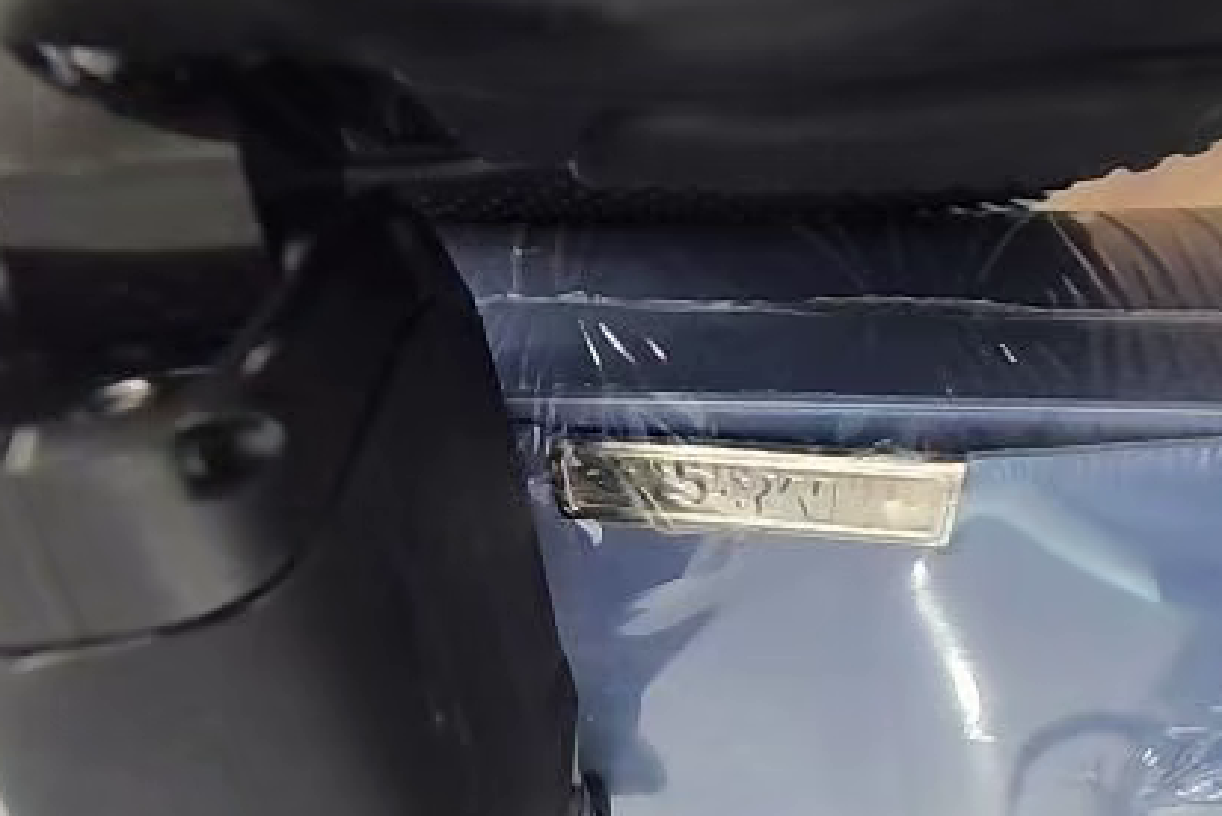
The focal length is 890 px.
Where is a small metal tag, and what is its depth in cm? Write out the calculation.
Pixel: (677, 488)
Edges: (554, 479), (957, 502)
Size in the image = √((957 - 554)² + (502 - 479)²) = 404 px
Actual size ≈ 4.0 cm
Depth = focal length × actual size / size in the image = 890 × 4.0 / 404 = 8.8 cm
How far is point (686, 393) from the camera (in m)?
0.086
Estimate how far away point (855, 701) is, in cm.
10.4
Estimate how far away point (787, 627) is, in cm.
9.9
